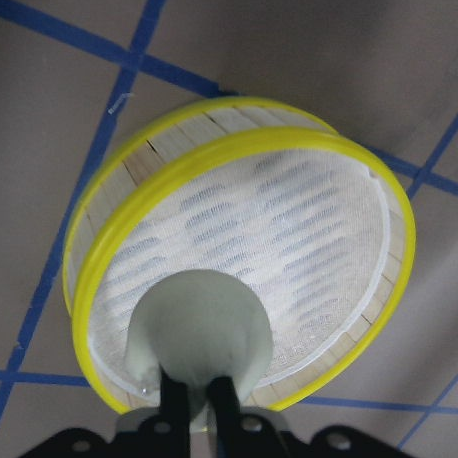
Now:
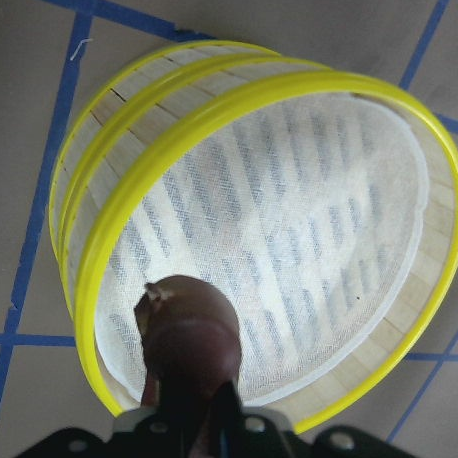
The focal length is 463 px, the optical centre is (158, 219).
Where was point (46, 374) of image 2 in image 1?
[43, 410]
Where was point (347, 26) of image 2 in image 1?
[389, 97]
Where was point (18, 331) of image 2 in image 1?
[20, 369]
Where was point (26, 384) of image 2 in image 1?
[22, 418]
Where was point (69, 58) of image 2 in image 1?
[108, 111]
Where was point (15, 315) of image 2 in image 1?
[19, 354]
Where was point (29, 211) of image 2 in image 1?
[47, 256]
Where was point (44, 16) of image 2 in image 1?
[87, 67]
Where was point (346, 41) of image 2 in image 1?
[386, 111]
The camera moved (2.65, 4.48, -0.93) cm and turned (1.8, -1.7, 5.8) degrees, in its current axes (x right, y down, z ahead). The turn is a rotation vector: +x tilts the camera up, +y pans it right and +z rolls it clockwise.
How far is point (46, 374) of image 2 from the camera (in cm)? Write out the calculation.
In image 1: (43, 410)
Lens distortion: small
With the camera's turn undone = (43, 410) rotated by (-1.8, 1.7, -5.8) degrees = (77, 436)
Parallax in y = 436 - 374 = 62 px
Pixels from centre = 436 - 219 = 217 px
Depth = (focal length * move down - pixels from centre * move ahead) / parallax = (463 * 4.48 - 217 * (-0.93)) / 62 = (2074.24 - (-201.81)) / 62 = 2276.05 / 62 = 36.7 cm
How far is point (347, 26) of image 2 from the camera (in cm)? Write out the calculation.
In image 1: (389, 97)
Lens distortion: small
With the camera's turn undone = (389, 97) rotated by (-1.8, 1.7, -5.8) degrees = (391, 87)
Parallax in y = 87 - 26 = 61 px
Pixels from centre = 87 - 219 = -132 px
Depth = (focal length * move down - pixels from centre * move ahead) / parallax = (463 * 4.48 - (-132) * (-0.93)) / 61 = (2074.24 - 122.76) / 61 = 1951.48 / 61 = 32.0 cm
